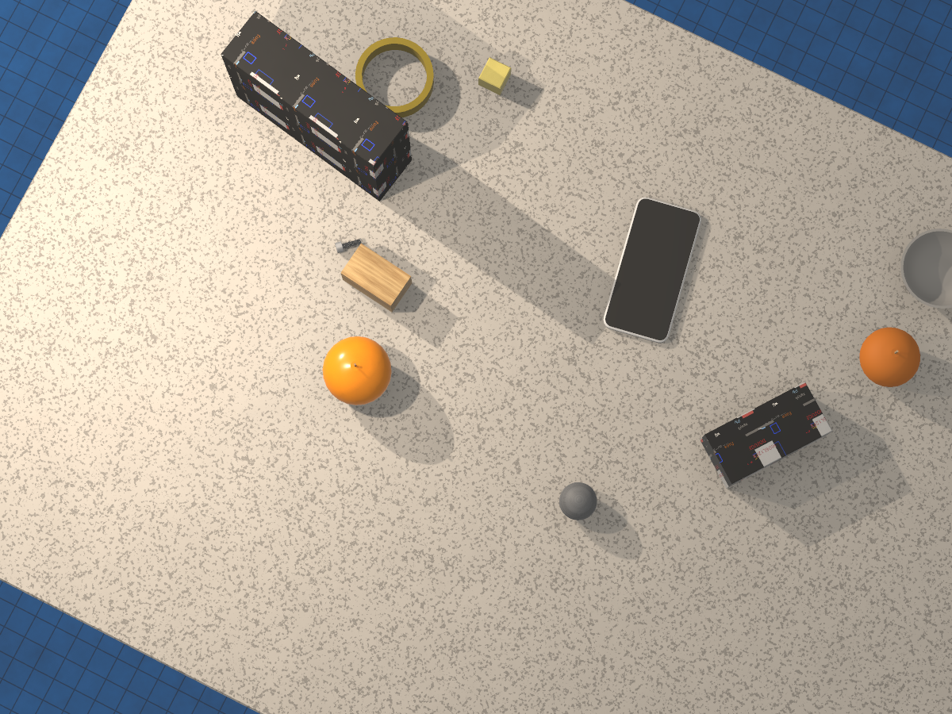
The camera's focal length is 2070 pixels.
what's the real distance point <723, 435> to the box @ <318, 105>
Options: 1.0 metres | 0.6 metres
0.6 metres
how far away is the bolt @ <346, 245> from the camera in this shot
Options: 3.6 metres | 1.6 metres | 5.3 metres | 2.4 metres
2.4 metres
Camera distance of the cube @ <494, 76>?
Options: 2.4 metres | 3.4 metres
2.4 metres
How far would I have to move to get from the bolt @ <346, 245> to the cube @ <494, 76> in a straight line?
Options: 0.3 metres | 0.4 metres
0.3 metres
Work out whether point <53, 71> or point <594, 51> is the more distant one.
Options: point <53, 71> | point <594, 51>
point <53, 71>
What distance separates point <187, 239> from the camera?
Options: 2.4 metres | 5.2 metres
2.4 metres
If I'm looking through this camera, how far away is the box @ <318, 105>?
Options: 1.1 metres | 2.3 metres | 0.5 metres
2.3 metres
